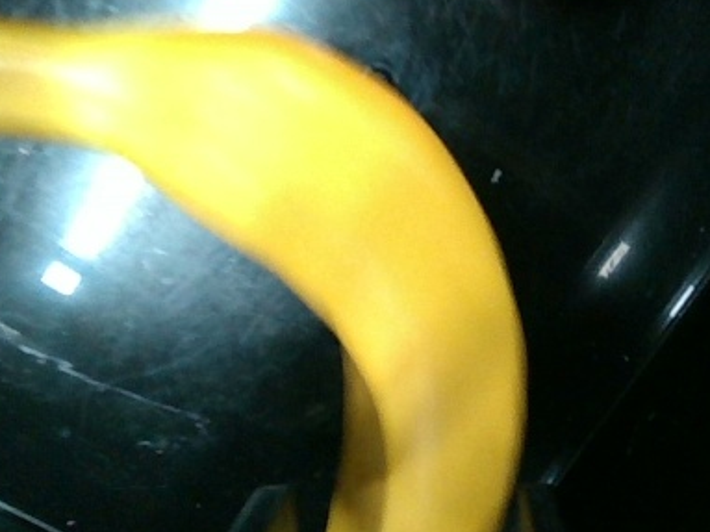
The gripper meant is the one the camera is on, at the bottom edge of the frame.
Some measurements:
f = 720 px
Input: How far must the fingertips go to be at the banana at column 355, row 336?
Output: 2.1in
